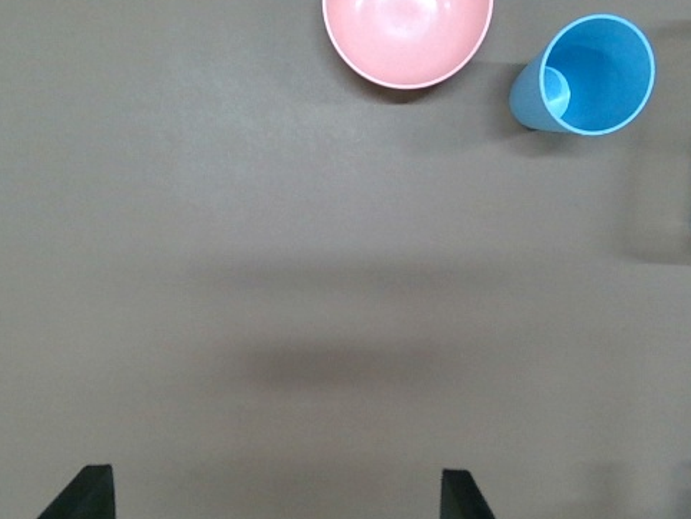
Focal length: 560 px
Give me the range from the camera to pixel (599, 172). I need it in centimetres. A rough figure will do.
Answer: about 52 cm
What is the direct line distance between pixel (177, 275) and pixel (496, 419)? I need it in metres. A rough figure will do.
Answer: about 0.34 m
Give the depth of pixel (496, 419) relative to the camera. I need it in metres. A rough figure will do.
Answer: about 0.55 m
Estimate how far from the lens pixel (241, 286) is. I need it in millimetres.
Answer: about 520 mm
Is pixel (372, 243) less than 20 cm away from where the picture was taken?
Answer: no
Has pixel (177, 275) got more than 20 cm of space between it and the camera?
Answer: yes
